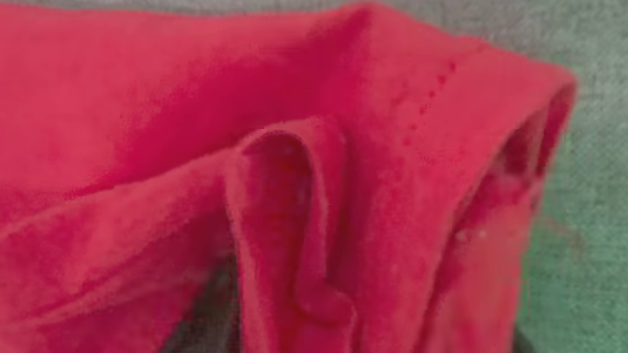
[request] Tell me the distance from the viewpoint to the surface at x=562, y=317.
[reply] about 89 millimetres
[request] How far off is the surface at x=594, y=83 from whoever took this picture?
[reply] about 87 millimetres
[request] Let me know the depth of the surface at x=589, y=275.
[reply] about 88 millimetres
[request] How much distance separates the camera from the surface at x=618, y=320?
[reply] about 87 millimetres
